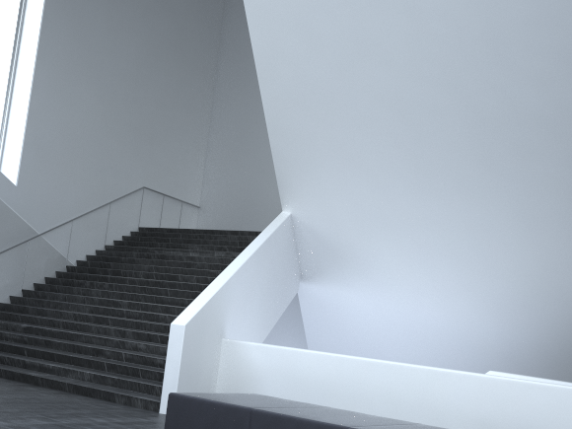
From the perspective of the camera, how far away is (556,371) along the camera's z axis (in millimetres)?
15726

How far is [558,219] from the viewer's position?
13061 millimetres

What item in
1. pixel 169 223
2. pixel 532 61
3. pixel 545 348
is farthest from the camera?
pixel 169 223

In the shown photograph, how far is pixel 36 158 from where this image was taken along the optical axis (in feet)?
63.9

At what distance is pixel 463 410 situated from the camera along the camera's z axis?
37.4ft

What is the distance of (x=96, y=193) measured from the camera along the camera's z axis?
21.7 meters

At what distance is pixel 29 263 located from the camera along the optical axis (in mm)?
19443

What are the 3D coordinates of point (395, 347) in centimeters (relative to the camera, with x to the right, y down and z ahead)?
(240, 290, 1904)

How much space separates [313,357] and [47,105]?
10014mm

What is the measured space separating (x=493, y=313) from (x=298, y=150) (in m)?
4.64

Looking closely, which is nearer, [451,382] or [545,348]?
[451,382]

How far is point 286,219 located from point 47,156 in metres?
5.97

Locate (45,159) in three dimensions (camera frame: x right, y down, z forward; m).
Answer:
(-5.43, -1.25, 19.78)

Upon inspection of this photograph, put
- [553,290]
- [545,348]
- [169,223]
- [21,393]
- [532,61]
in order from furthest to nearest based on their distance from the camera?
1. [169,223]
2. [545,348]
3. [553,290]
4. [21,393]
5. [532,61]

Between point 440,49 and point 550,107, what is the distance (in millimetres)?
1739

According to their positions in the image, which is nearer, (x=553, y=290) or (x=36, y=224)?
(x=553, y=290)

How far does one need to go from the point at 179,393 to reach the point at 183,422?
0.32 meters

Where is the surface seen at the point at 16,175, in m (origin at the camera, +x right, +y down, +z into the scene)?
(-5.84, -0.85, 18.93)

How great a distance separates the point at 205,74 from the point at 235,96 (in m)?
1.12

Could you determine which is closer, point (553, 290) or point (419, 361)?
point (553, 290)

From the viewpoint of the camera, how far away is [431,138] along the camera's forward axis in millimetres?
13692

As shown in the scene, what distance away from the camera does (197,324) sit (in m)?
12.8

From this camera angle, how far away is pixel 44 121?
19.7 meters
